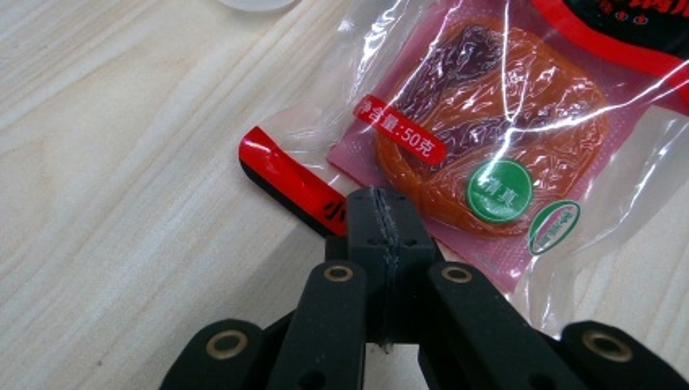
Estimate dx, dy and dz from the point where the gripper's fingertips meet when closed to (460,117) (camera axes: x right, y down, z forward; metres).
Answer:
(0.028, -0.032, 0.000)

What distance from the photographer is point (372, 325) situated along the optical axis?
0.073 metres

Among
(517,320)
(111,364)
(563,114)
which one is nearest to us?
(517,320)

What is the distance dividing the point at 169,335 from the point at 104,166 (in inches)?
2.29

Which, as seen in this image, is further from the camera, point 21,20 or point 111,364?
point 21,20

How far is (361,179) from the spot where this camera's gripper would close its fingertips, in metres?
0.013

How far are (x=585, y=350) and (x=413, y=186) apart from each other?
0.063 meters

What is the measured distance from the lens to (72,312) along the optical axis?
102mm

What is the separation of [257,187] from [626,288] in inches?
5.04

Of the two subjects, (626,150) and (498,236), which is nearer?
(498,236)

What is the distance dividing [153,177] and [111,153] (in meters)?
0.017

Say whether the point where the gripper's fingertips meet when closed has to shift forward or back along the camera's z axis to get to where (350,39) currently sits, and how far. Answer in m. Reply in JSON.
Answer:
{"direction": "forward", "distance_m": 0.022}

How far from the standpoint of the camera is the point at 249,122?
0.122 metres

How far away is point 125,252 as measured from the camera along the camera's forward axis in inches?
4.23

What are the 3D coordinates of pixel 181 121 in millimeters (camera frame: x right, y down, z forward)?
(-56, -25, 120)

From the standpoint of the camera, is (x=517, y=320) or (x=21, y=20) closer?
(x=517, y=320)

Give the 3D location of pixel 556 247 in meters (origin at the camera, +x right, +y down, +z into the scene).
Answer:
(0.071, 0.018, 0.118)

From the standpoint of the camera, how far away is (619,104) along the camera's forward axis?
0.125 metres

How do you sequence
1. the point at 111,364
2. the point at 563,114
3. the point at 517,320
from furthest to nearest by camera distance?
1. the point at 563,114
2. the point at 111,364
3. the point at 517,320

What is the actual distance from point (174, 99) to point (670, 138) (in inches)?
7.31

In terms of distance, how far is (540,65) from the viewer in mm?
123

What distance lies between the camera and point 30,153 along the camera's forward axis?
0.113m

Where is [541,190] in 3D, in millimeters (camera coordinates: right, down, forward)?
(65, -1, 115)

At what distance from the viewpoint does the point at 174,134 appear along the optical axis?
11.9 centimetres

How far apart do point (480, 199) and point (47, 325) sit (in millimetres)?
133

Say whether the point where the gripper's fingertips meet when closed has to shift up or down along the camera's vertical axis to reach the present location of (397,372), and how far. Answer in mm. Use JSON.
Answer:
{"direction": "down", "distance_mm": 45}

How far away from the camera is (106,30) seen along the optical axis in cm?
12.7
